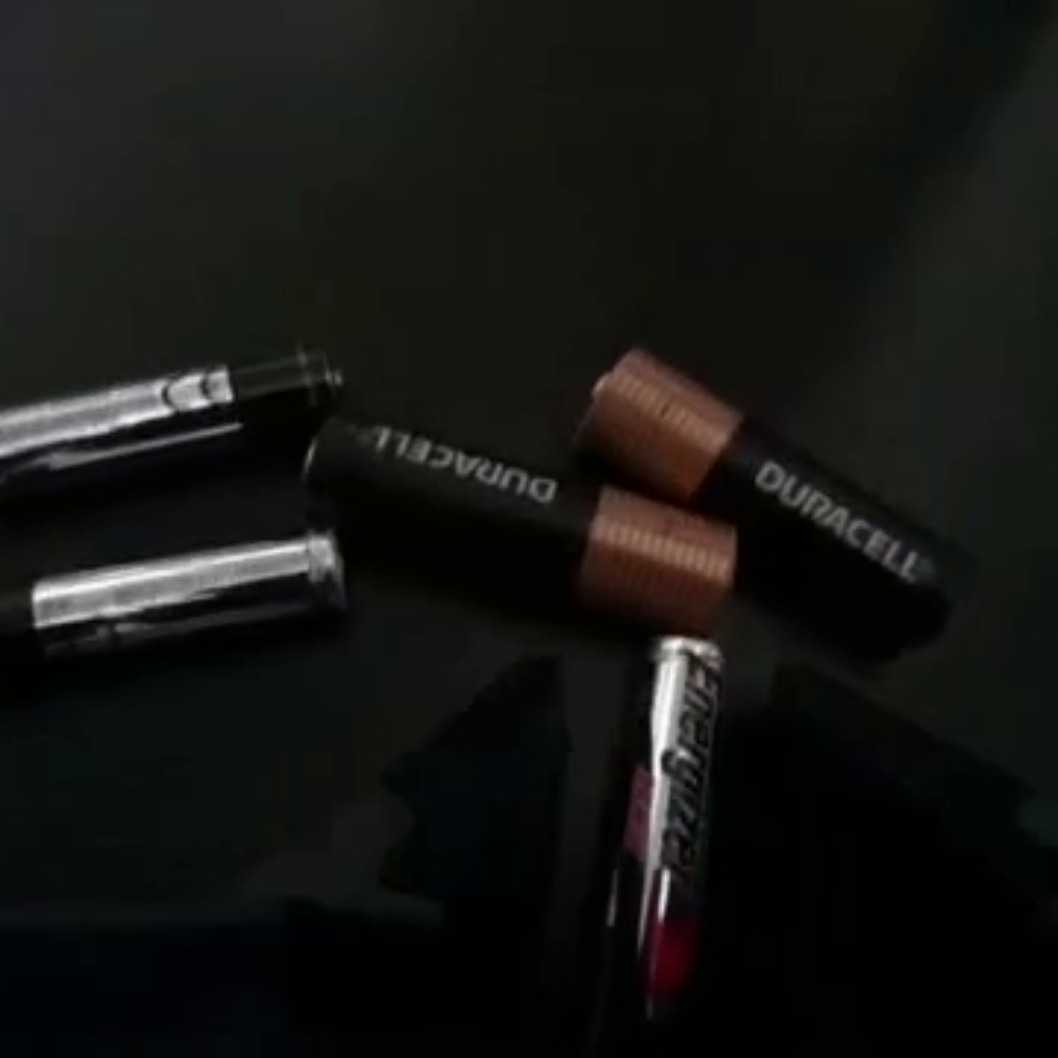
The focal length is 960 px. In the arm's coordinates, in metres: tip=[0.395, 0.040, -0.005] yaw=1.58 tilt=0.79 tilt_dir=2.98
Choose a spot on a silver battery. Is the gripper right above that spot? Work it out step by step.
Silver battery: at (133, 603)
Spot straight below the gripper: (661, 703)
Error right in the picture ≈ -0.056 m
Error up in the picture ≈ 0.004 m
Picture right, in the arm's axes = (cos(yaw), sin(yaw)) = (cos(1.58), sin(1.58)) = (-0.009, 1.000)
Picture up, in the arm's axes = (-sin(yaw), cos(yaw)) = (-1.000, -0.009)
Move = error right × picture right + error up × picture up = -0.056 × (-0.009, 1.000) + 0.004 × (-1.000, -0.009) = (-0.003, -0.056) m
New position = tip + move = (0.395, 0.040) + (-0.003, -0.056) = (0.392, -0.016) m
Distance to move = √((-0.003)² + (-0.056)²) = 0.056 m
Lined up (within 0.02 m)? 0.056 ≥ 0.02, so no
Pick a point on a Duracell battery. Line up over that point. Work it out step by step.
Duracell battery: at (530, 533)
Spot straight below the gripper: (661, 703)
Error right in the picture ≈ -0.018 m
Error up in the picture ≈ 0.012 m
Picture right, in the arm's axes = (cos(yaw), sin(yaw)) = (cos(1.58), sin(1.58)) = (-0.009, 1.000)
Picture up, in the arm's axes = (-sin(yaw), cos(yaw)) = (-1.000, -0.009)
Move = error right × picture right + error up × picture up = -0.018 × (-0.009, 1.000) + 0.012 × (-1.000, -0.009) = (-0.012, -0.018) m
New position = tip + move = (0.395, 0.040) + (-0.012, -0.018) = (0.383, 0.022) m
Distance to move = √((-0.012)² + (-0.018)²) = 0.022 m
Lined up before moving (within 0.02 m)? 0.022 ≥ 0.02, so no
